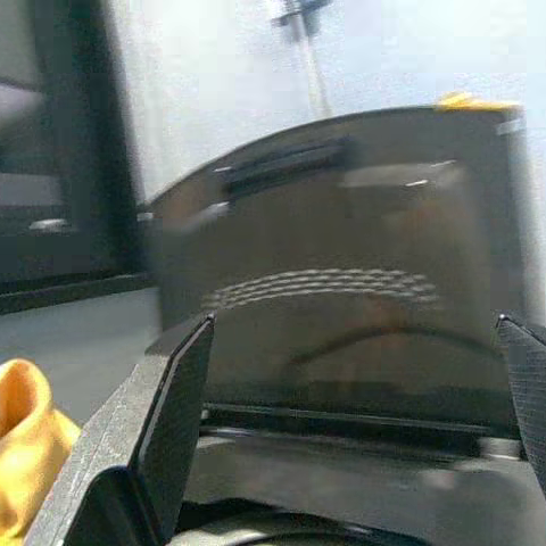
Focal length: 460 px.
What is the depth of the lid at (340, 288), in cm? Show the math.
Real span ≈ 28.7 cm
Edge pixels: (340, 117), (340, 412)
Span in the image = 412 − 117 = 295 px
Depth = focal length × real span ÷ span in the image = 460 × 28.7 ÷ 295 = 44.8 cm
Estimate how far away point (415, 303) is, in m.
0.408
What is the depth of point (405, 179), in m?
0.393
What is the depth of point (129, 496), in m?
0.068
